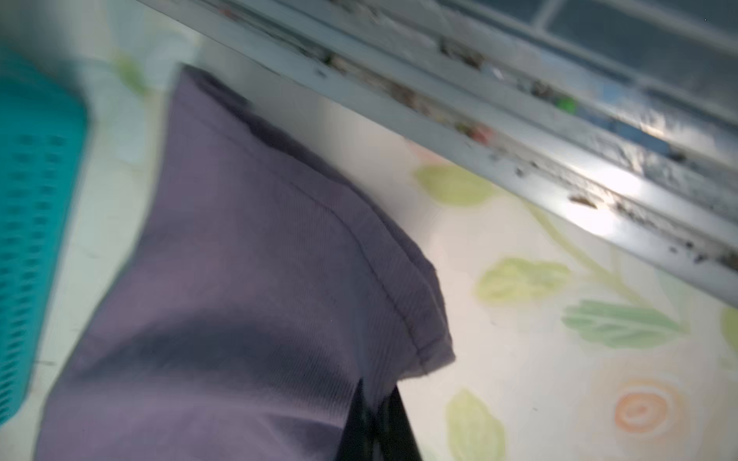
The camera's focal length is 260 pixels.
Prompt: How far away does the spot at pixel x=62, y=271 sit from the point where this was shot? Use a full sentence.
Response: The spot at pixel x=62, y=271 is at a depth of 0.209m.

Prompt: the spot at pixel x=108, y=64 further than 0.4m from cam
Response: no

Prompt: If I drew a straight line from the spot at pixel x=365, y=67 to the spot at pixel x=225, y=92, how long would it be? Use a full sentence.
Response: From the spot at pixel x=365, y=67 to the spot at pixel x=225, y=92 it is 0.084m.

